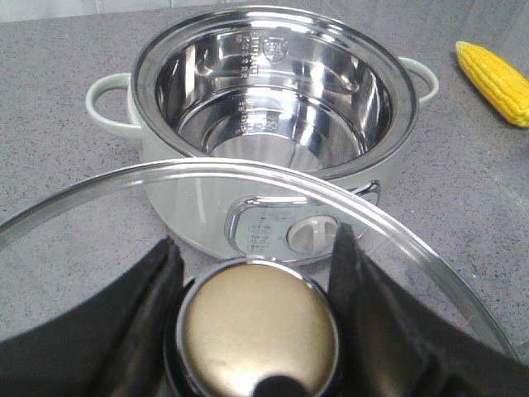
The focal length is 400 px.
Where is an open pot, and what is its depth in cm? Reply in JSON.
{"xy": [273, 108], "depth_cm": 45.1}
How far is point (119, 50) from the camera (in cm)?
58.9
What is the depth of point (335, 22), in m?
0.40
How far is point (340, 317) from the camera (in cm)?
10.6
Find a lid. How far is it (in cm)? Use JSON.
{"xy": [257, 332], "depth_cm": 9.3}
